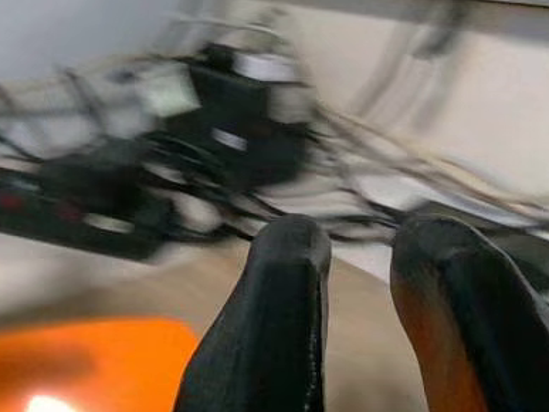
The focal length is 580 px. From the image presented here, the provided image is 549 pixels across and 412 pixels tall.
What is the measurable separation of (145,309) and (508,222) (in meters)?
0.283

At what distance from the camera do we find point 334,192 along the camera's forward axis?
55.8 centimetres

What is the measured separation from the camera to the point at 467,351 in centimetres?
6.5

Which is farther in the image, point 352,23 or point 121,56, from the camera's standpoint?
point 121,56

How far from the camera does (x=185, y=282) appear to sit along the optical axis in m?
0.414

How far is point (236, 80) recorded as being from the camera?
54.8cm

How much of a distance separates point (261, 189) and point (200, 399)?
494mm

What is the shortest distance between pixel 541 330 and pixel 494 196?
417 millimetres

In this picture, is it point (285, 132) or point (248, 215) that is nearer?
point (248, 215)

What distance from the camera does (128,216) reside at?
44.2 cm

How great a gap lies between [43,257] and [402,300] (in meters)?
0.395

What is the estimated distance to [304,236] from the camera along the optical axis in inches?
3.46

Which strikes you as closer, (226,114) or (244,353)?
(244,353)

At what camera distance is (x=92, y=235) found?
17.24 inches

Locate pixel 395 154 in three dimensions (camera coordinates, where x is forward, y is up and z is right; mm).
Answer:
(541, 50, 117)

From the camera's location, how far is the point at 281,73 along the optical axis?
0.556 metres

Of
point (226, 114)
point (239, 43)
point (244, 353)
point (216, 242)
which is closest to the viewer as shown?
point (244, 353)

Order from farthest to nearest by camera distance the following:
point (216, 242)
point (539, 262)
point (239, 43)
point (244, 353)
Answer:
point (239, 43)
point (216, 242)
point (539, 262)
point (244, 353)

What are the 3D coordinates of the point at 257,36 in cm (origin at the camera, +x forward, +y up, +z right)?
(65.2, 19.6, -1.9)

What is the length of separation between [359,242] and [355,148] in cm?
13.0

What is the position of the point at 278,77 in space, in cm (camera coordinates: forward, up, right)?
(55.5, 12.6, 0.5)

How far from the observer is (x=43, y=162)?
1.574 ft
